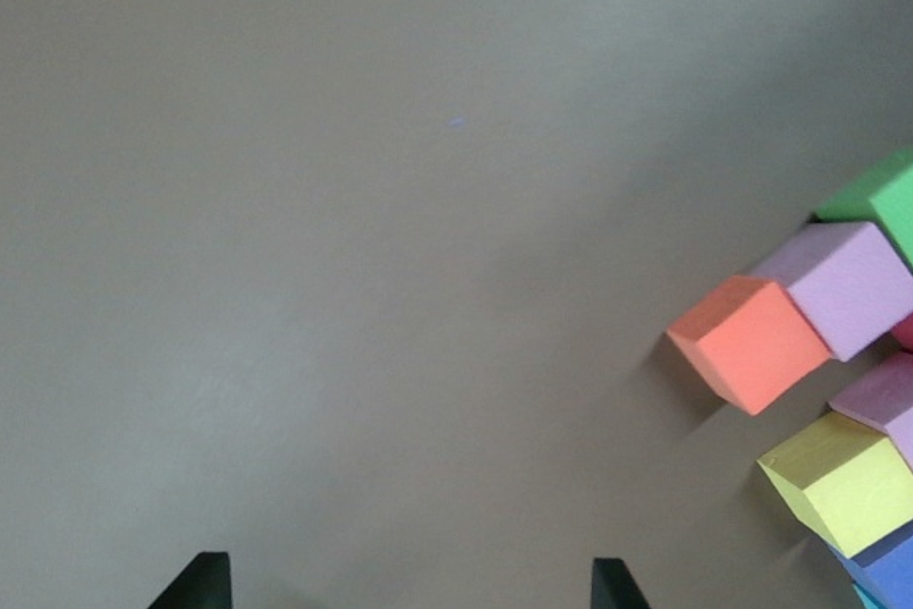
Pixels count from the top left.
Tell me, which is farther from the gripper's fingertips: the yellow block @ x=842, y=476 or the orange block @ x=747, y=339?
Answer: the yellow block
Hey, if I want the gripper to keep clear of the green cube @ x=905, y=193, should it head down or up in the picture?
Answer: down
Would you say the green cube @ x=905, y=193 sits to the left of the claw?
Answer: no
